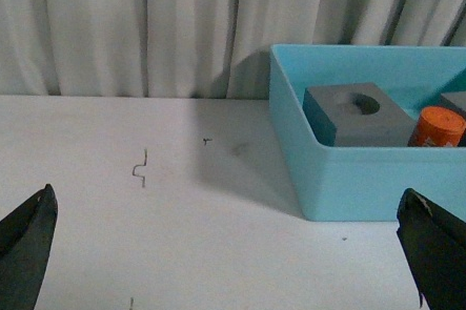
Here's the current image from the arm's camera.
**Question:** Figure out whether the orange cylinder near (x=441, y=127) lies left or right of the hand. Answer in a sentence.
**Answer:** Relative to the gripper, the orange cylinder near (x=441, y=127) is on the right.

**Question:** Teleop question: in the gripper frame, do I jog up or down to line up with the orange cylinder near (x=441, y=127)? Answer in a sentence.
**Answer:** In the tool frame, pointing straight at the orange cylinder near (x=441, y=127) requires the gripper to move down.

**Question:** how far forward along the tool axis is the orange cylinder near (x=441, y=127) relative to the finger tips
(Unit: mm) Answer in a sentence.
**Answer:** The forward distance from the fingertips along the tool axis to the orange cylinder near (x=441, y=127) is 297 millimeters.

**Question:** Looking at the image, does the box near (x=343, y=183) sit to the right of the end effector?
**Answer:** Yes

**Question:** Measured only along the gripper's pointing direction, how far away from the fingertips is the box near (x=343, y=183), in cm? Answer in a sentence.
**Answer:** In the gripper's forward direction, the gap from the tips to the box near (x=343, y=183) measures 23.3 centimeters.

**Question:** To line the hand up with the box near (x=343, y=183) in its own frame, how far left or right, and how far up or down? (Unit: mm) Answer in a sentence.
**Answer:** The alignment correction needed for the box near (x=343, y=183) in the gripper frame is 148 millimeters right and 197 millimeters down.

